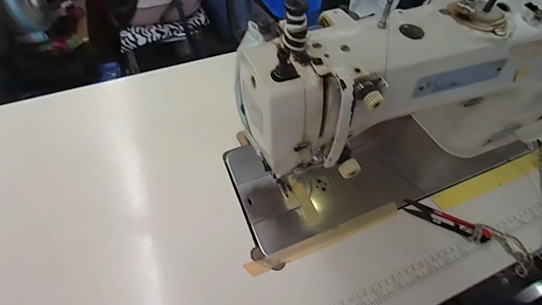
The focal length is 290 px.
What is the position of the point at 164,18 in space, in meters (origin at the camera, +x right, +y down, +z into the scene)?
(-0.436, -0.546, 1.177)

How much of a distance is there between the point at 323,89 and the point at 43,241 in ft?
1.632

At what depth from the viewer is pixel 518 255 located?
359mm

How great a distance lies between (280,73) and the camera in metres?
0.218

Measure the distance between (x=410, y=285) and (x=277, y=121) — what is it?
0.267 m

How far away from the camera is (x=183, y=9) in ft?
3.815

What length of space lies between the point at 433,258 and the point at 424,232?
34 millimetres

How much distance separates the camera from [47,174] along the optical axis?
48.1 cm

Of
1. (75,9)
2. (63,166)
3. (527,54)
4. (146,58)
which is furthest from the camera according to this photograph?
(146,58)

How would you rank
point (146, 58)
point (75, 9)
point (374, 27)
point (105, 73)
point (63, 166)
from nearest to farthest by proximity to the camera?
point (374, 27) < point (63, 166) < point (105, 73) < point (75, 9) < point (146, 58)

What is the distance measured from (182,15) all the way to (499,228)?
1.206 meters

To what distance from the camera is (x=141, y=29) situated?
118.9 centimetres

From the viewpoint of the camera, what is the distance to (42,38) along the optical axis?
1.233 meters

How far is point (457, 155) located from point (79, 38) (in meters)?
1.528

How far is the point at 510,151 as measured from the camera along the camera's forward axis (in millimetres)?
476

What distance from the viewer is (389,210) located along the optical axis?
401 millimetres

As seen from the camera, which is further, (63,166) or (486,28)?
(63,166)

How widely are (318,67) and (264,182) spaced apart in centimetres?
22.3

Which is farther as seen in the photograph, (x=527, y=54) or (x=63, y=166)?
(x=63, y=166)

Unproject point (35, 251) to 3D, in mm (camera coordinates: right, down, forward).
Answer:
(-361, 152, 441)

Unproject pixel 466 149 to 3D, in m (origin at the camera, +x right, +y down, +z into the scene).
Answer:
(0.304, -0.005, 0.448)

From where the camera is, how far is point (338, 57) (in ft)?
0.760
